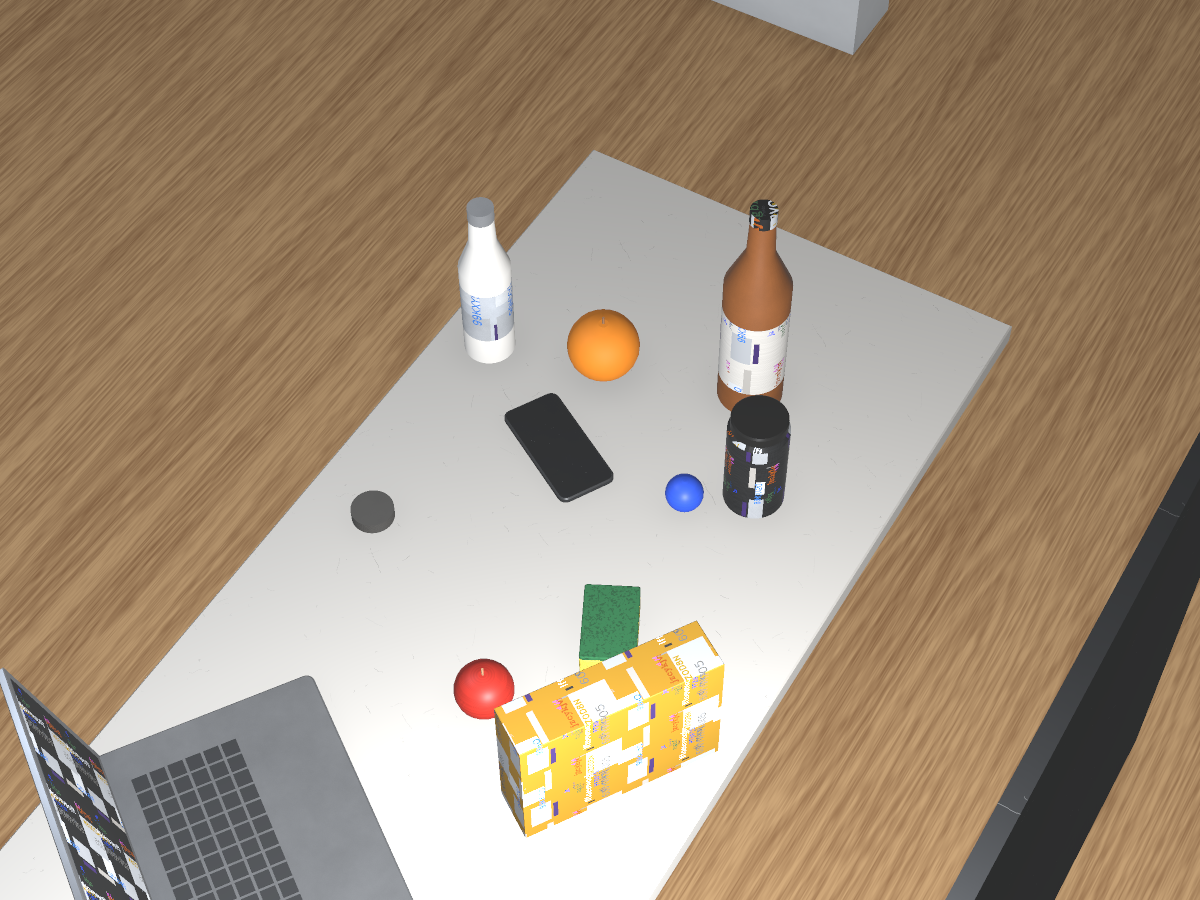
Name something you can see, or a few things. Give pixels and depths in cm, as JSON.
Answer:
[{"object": "cap", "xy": [372, 511], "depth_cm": 233.5}, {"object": "jar", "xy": [756, 456], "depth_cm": 224.7}]

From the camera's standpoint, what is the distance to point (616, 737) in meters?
2.040

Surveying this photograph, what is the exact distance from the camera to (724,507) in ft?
7.722

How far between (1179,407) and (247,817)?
183.5cm

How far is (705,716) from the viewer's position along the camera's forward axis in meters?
2.096

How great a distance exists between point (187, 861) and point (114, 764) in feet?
0.456

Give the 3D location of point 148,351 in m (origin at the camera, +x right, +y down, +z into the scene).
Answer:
(-0.734, -0.160, 3.446)

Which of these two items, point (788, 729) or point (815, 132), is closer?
point (788, 729)

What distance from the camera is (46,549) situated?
321.0 centimetres

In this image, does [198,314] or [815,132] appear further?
[815,132]

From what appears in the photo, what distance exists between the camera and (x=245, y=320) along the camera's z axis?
3485 millimetres

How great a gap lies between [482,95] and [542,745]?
2046 millimetres

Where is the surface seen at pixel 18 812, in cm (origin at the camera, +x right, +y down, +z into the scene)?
(-80.6, 50.3, 294.1)

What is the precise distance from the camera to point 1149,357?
3.426 metres

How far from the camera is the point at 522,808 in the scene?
206.3cm

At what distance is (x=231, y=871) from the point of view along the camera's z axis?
81.68 inches

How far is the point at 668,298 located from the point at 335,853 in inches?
31.95

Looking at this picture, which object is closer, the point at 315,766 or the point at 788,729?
the point at 315,766
